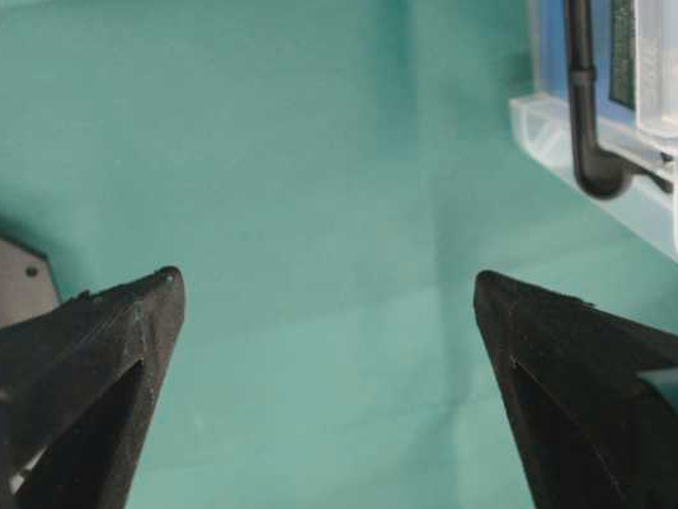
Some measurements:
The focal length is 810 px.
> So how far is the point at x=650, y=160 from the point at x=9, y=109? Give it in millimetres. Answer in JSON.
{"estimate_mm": 263}
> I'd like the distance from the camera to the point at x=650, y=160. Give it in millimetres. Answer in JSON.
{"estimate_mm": 273}
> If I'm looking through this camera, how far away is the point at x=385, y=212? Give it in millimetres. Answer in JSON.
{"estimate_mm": 406}
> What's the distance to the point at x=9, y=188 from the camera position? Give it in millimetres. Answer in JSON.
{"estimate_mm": 364}
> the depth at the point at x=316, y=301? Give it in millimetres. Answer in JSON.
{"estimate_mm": 417}
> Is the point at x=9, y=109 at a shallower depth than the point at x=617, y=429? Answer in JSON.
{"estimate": false}
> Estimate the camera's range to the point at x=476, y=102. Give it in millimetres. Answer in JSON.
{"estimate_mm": 395}
